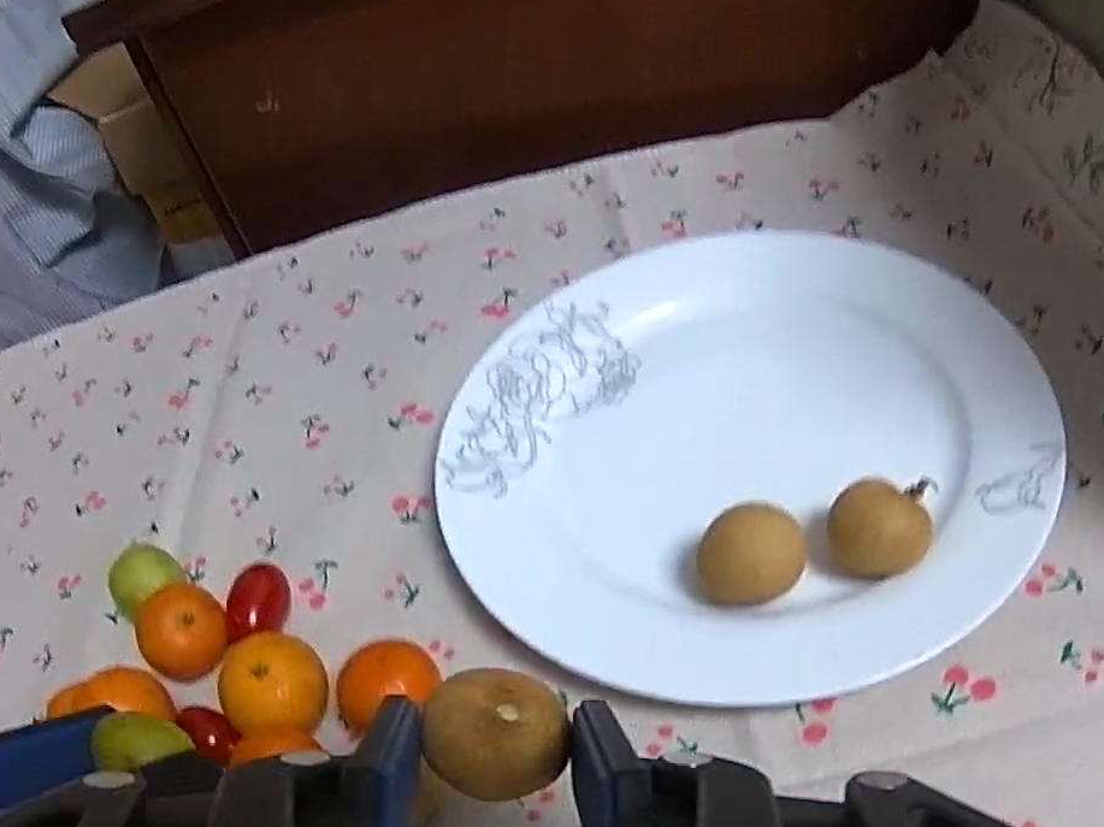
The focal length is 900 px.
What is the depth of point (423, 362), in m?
0.363
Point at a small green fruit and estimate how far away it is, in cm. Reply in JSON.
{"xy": [139, 571], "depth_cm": 30.1}
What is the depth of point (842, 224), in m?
0.350
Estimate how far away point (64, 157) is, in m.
0.611
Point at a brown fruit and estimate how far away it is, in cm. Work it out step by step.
Position in the image: (493, 728)
Edges: (495, 668), (495, 801)
Apparent size = 801 - 668 = 133 px
Physical size: about 2.2 cm
Depth = focal length * physical size / apparent size = 900 * 2.2 / 133 = 14.9 cm
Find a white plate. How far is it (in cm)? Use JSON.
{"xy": [707, 374], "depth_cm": 30.9}
